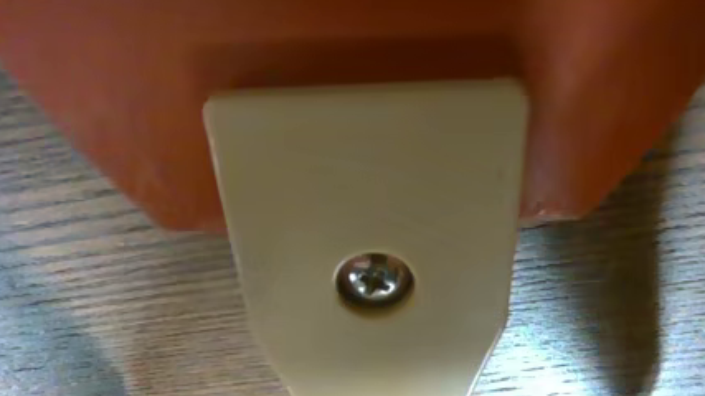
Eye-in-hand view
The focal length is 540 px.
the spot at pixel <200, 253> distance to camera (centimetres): 9
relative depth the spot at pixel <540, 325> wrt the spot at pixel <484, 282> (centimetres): 2
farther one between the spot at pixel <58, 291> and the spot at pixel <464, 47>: spot at pixel <58, 291>
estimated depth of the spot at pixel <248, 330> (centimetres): 9
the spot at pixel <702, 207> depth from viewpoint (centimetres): 8
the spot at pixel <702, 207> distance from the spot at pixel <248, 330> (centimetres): 7
